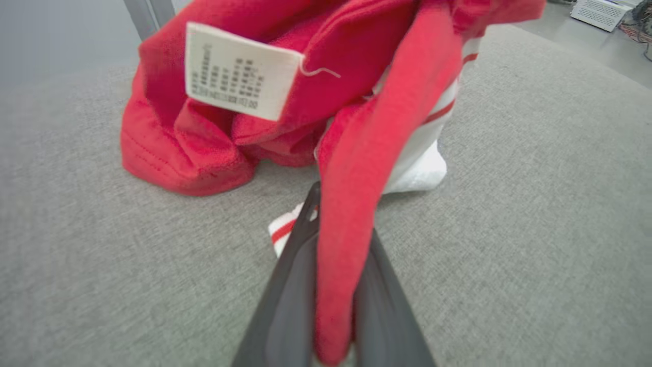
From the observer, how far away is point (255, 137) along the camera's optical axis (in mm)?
102

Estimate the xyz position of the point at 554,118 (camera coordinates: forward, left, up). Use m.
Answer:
(0.207, -0.199, 0.050)

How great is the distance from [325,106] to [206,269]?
0.082 meters

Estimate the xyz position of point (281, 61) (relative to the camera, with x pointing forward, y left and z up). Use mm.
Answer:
(77, 14, 36)

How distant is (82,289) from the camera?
0.093 meters

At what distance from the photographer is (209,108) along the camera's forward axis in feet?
0.336

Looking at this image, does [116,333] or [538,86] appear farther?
[538,86]

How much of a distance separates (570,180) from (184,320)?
0.772 ft

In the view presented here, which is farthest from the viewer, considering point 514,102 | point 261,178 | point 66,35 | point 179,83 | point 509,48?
point 66,35

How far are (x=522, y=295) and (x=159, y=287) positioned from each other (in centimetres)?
15.8

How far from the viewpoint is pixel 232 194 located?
0.126m

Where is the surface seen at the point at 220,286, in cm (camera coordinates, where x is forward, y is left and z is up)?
(9.9, 4.2, -4.4)

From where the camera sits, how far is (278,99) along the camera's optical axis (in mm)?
87

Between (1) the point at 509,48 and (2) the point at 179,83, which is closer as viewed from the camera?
(2) the point at 179,83

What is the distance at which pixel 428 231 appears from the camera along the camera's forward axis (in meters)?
0.125

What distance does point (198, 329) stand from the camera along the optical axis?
0.089 meters

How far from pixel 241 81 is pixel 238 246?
6.9 centimetres

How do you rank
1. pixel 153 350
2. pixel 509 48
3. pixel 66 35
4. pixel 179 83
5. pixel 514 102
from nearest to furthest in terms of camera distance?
pixel 153 350
pixel 179 83
pixel 514 102
pixel 509 48
pixel 66 35

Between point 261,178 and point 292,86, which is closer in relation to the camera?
point 292,86

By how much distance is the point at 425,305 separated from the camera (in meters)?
0.103

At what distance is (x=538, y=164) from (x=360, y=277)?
0.564 feet

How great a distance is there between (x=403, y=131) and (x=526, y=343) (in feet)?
0.361

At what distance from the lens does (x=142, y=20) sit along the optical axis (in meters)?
0.437
